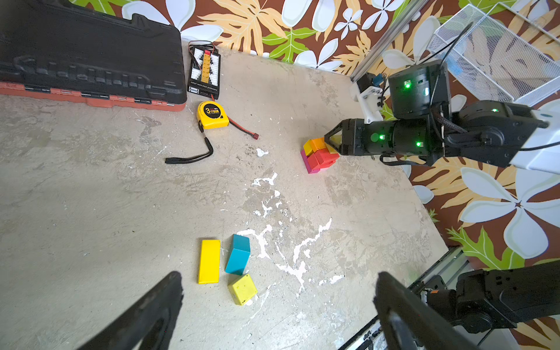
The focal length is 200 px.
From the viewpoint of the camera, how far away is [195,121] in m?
0.413

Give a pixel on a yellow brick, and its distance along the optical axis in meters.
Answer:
(208, 262), 0.299 meters

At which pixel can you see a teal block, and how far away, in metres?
(238, 254), 0.312 metres

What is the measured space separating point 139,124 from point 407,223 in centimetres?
71.4

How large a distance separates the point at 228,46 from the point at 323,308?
68.1 centimetres

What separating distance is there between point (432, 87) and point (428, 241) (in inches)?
20.14

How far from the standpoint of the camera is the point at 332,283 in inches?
15.37

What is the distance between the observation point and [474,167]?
0.601 m

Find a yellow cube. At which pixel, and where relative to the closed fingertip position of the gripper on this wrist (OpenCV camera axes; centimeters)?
(242, 289), offset (-5.3, 11.1, 19.6)

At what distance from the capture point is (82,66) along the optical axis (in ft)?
0.978

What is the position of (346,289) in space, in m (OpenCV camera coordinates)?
(0.138, 0.220, 0.398)

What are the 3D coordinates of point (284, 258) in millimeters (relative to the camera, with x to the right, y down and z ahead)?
(10, 150, 369)

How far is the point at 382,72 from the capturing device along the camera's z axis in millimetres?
818

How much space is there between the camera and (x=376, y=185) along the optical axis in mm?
598

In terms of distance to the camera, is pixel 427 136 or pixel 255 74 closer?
pixel 427 136

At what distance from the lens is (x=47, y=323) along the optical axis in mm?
217

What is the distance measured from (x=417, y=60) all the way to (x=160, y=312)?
93.4cm

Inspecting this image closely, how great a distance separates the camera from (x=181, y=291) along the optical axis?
96 millimetres

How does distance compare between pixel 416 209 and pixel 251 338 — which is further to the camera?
pixel 416 209

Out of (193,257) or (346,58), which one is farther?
(346,58)
